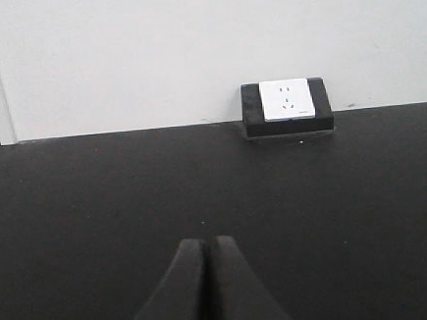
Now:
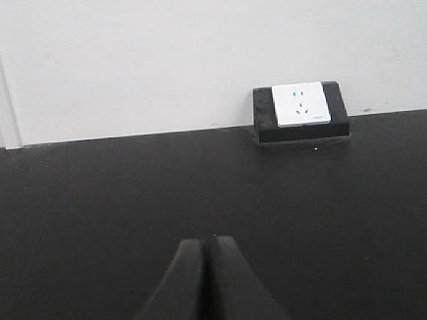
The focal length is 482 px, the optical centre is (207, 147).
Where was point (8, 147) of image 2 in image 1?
[3, 143]
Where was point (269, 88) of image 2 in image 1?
[256, 84]
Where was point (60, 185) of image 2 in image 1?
[54, 179]
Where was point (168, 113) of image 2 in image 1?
[159, 109]
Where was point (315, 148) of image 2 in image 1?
[300, 142]
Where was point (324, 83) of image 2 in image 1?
[309, 79]
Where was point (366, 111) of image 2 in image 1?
[350, 106]
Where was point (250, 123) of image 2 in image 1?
[239, 118]
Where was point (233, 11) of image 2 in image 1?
[221, 10]
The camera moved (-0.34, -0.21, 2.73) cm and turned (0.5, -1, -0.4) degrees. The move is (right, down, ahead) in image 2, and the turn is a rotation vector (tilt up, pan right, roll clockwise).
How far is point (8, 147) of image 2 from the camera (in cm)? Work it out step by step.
Match in image 1: (3, 143)
Lens distortion: small
Corrected for the turn = (3, 143) rotated by (-0.5, 1, 0.4) degrees = (13, 146)
Parallax in x = 13 − 8 = 5 px, too small to triangulate
Estimated depth ≈ 85.3 cm
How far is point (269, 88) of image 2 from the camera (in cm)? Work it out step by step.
Match in image 1: (256, 84)
Lens distortion: small
Corrected for the turn = (256, 84) rotated by (-0.5, 1, 0.4) degrees = (265, 89)
Parallax in x = 265 − 269 = -4 px, too small to triangulate
Estimated depth ≈ 82.1 cm
